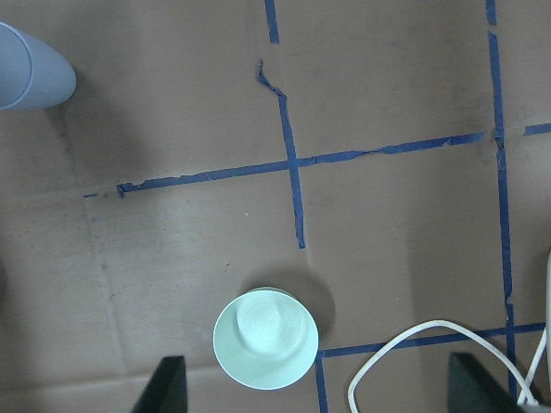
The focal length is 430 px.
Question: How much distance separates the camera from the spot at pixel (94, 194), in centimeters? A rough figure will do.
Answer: about 51 cm

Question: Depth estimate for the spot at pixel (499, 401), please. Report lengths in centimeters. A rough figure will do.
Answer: about 11 cm

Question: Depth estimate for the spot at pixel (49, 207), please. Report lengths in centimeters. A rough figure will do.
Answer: about 51 cm

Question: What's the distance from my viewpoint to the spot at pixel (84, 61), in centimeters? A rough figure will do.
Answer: about 48 cm

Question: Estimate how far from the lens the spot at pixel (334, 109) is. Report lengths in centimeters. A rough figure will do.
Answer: about 48 cm

